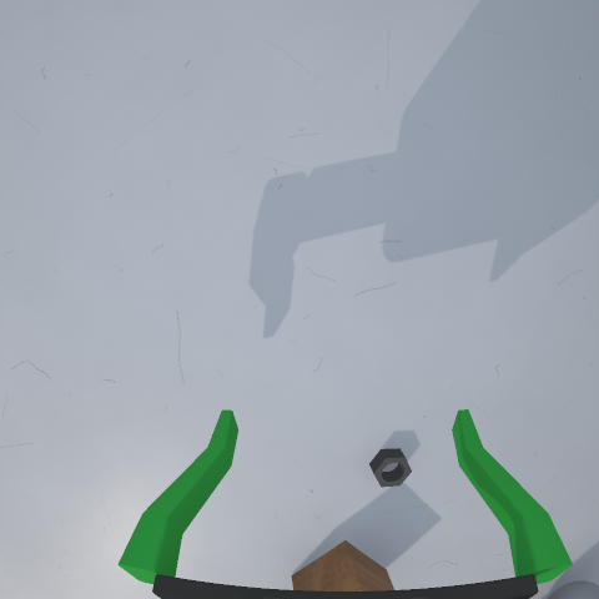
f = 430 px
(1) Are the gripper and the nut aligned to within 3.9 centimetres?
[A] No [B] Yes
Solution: A
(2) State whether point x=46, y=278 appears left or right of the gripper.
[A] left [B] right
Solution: A
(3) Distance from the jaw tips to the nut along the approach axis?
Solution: 1.2 centimetres
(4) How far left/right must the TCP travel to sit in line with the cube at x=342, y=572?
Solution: left 0.1 centimetres
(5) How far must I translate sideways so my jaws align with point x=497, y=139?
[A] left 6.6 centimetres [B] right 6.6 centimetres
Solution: B
